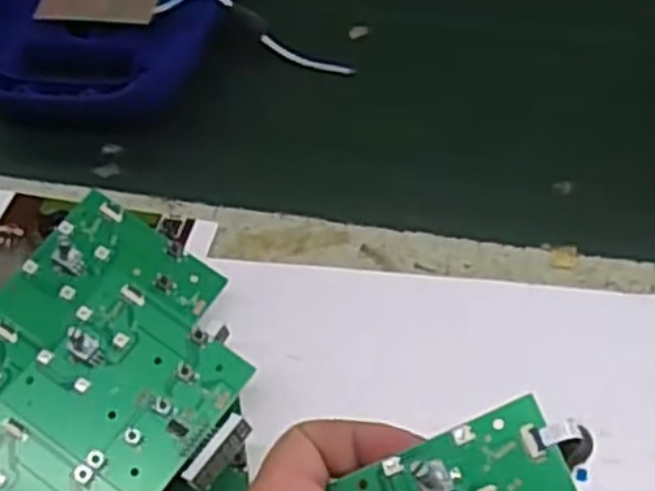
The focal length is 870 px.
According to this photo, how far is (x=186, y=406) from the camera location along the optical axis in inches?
14.11

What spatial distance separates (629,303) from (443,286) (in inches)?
3.43

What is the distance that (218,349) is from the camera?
1.220 feet

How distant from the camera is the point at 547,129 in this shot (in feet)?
1.911

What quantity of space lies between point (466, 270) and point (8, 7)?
34.8 cm

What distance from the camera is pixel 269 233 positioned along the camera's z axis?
0.455 metres

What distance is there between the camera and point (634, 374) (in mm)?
391

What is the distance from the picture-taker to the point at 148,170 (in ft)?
1.645

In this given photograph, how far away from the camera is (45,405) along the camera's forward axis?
1.167 ft

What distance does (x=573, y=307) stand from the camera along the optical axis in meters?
0.417

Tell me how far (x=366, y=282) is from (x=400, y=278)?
0.017 m

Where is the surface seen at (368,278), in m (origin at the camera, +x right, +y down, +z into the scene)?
(0.020, 0.017, 0.430)

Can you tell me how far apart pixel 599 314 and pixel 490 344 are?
0.052 meters

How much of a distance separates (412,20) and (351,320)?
24.3 centimetres

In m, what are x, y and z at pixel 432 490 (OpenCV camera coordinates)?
(0.032, 0.076, 0.261)

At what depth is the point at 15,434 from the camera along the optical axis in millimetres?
349

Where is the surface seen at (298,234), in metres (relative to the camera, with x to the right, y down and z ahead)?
(-0.015, -0.005, 0.455)
